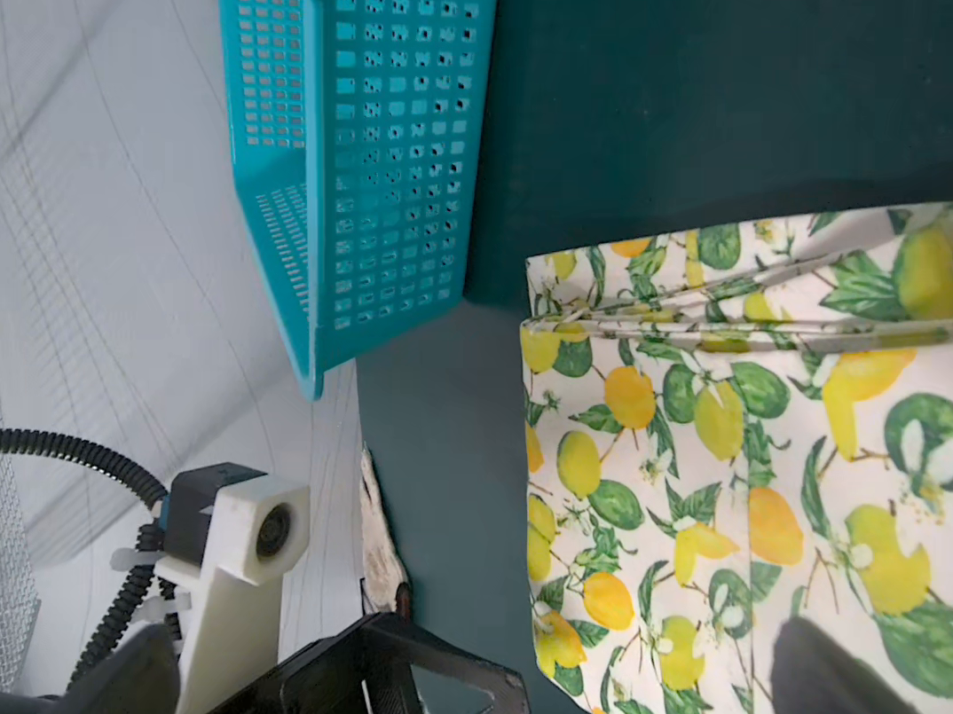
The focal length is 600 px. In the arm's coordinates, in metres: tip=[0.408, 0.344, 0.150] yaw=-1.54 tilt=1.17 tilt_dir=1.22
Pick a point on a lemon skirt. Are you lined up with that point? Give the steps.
Lemon skirt: at (889, 490)
Going straight down, the gripper lands at: (886, 518)
Gap right in the image ~ 0.001 m
Gap up in the image ~ 0.006 m
Image right, in the arm's axes = (cos(yaw), sin(yaw)) = (cos(-1.54), sin(-1.54)) = (0.031, -1.000)
Image up, in the arm's axes = (-sin(yaw), cos(yaw)) = (1.000, 0.031)
Move = gap right * image right + gap up * image up = 0.001 * (0.031, -1.000) + 0.006 * (1.000, 0.031) = (0.006, -0.001) m
Goal = tip + move = (0.408, 0.344) + (0.006, -0.001) = (0.414, 0.343) m
Length of the move = sqrt(0.006**2 + (-0.001)**2) = 0.006 m
Lined up (within 0.02 m)? 0.006 < 0.02, so yes
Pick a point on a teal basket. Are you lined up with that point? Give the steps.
Teal basket: at (381, 122)
Going straight down, the gripper lands at: (886, 518)
Gap right in the image ~ -0.204 m
Gap up in the image ~ 0.114 m
Image right, in the arm's axes = (cos(yaw), sin(yaw)) = (cos(-1.54), sin(-1.54)) = (0.031, -1.000)
Image up, in the arm's axes = (-sin(yaw), cos(yaw)) = (1.000, 0.031)
Move = gap right * image right + gap up * image up = -0.204 * (0.031, -1.000) + 0.114 * (1.000, 0.031) = (0.108, 0.208) m
Goal = tip + move = (0.408, 0.344) + (0.108, 0.208) = (0.516, 0.552) m
Length of the move = sqrt(0.108**2 + 0.208**2) = 0.234 m
Lined up (within 0.02 m)? 0.234 >= 0.02, so no
